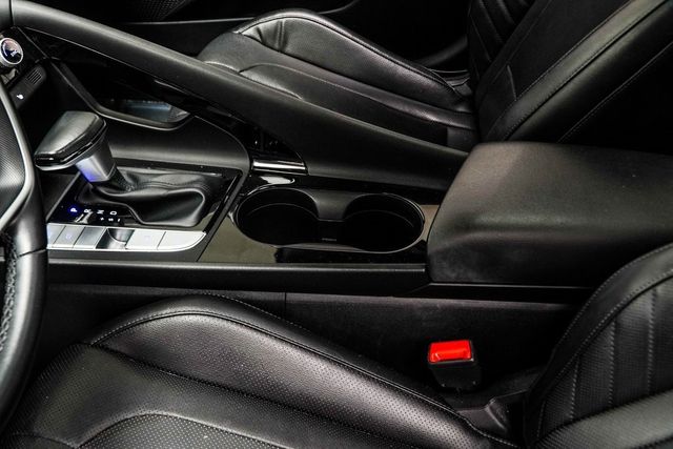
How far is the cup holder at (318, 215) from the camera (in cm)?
68.0
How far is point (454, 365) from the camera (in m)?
0.615
